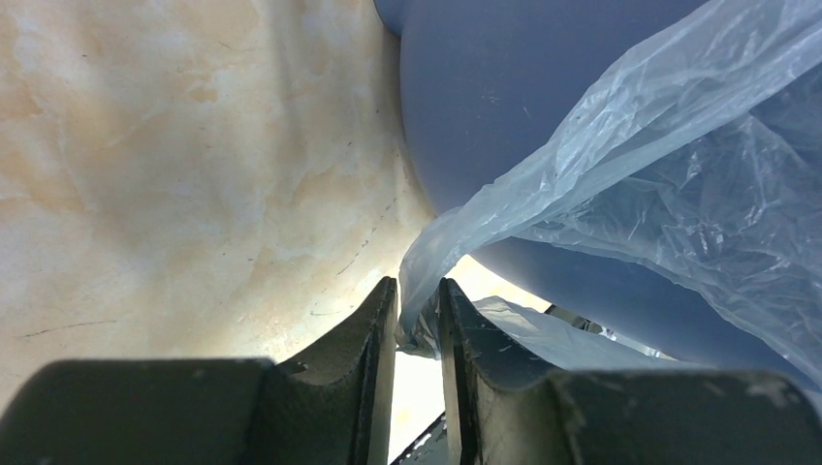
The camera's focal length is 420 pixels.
### So is the trash bag @ (660, 210) left of the fingers, or right of them?
Right, that's it.

